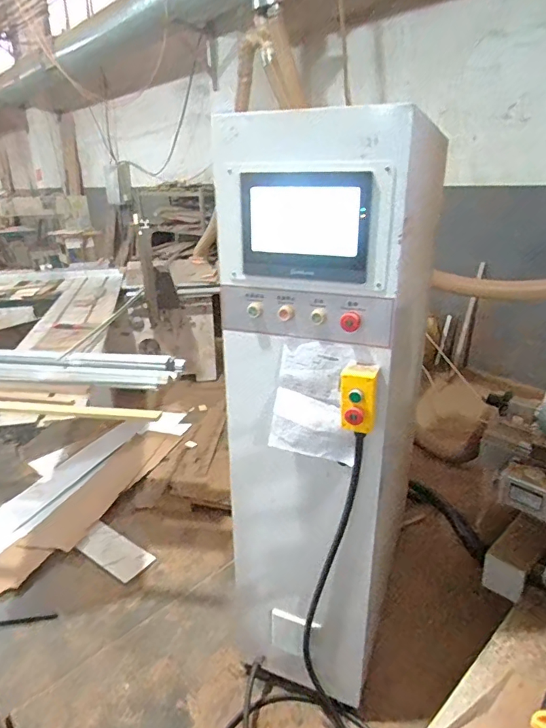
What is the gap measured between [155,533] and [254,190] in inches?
67.74

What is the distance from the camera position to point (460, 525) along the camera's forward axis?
6.993 feet

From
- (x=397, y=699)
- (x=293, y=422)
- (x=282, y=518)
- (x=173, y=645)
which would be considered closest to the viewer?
(x=293, y=422)

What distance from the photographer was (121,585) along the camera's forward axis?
6.141 feet

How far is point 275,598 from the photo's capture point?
1341 mm

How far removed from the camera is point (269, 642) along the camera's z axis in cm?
138.8

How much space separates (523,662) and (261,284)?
1.169 metres

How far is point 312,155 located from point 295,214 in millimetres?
126

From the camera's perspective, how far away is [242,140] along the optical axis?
93.8 cm

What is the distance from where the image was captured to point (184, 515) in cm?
221.4

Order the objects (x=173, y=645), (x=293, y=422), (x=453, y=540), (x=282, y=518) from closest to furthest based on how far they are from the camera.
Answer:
(x=293, y=422)
(x=282, y=518)
(x=173, y=645)
(x=453, y=540)

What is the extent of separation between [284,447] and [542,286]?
2.097 m

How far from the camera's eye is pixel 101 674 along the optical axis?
4.921 feet

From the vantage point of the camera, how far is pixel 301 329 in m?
1.017

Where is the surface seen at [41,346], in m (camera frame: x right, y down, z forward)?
(-1.027, -0.080, 2.062)

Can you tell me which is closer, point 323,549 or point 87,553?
point 323,549

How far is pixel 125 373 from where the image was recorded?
1614 mm

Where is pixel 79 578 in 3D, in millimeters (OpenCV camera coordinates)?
(-804, 888, 1931)

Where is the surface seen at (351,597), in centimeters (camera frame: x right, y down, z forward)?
(21.9, 65.2, 130.3)

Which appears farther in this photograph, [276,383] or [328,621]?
[328,621]

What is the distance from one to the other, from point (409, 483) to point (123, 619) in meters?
1.397

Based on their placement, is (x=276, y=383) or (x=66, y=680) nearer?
(x=276, y=383)

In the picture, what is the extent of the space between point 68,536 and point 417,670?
4.868ft
